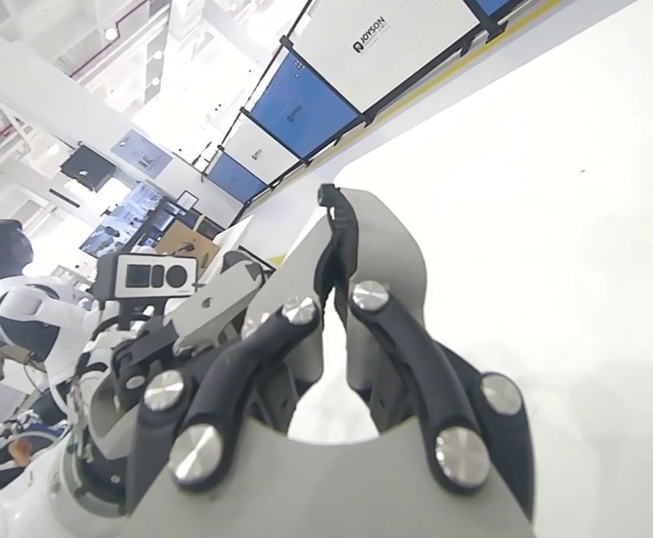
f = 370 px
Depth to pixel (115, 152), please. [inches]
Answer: It's roughly 173.8 in from the lens.
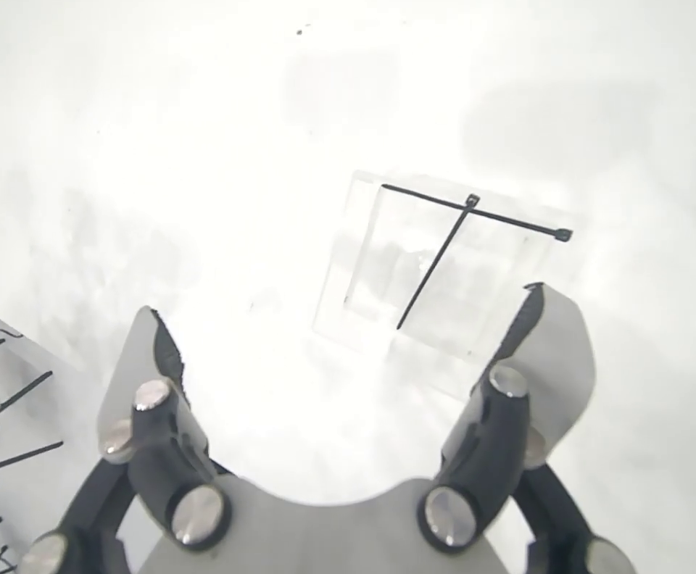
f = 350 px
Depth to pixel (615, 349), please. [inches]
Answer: It's roughly 6.8 in from the lens.
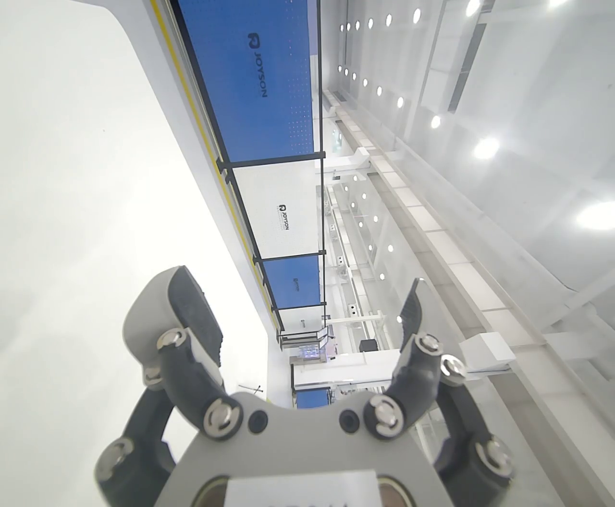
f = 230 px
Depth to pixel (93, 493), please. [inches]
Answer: It's roughly 7.2 in from the lens.
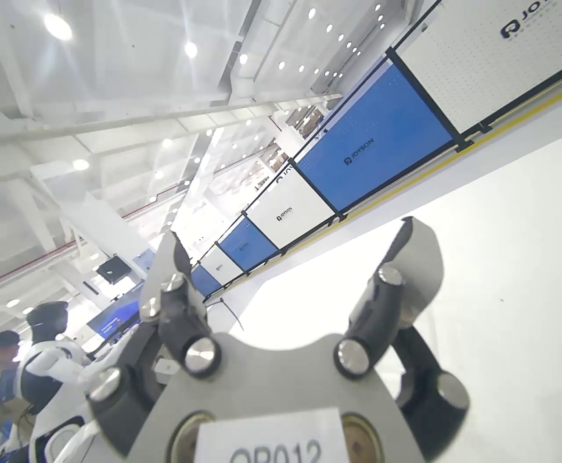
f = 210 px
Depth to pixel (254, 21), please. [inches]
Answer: It's roughly 152.7 in from the lens.
